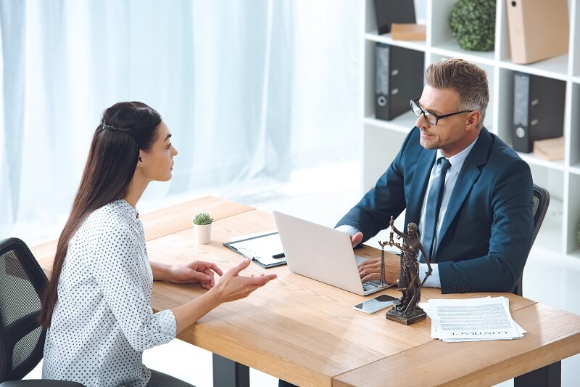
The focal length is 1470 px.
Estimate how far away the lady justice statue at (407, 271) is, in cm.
363.1
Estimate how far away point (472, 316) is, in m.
3.649
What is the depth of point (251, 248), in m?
4.427
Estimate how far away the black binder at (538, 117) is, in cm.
700.0
